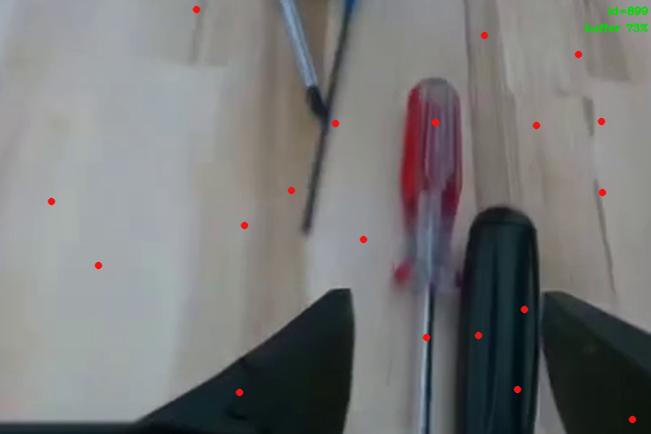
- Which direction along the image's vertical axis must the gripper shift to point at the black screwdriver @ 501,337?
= down
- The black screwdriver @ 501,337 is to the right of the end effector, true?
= yes
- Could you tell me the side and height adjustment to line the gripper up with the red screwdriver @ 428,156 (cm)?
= left by 0.0; up by 0.7
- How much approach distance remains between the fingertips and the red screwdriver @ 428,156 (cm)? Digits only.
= 11.3
